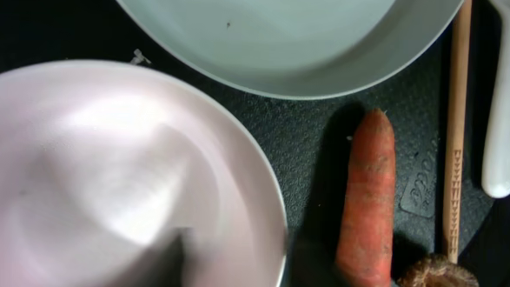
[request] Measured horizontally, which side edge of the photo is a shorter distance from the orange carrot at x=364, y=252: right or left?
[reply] right
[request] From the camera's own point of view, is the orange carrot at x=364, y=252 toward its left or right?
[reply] right
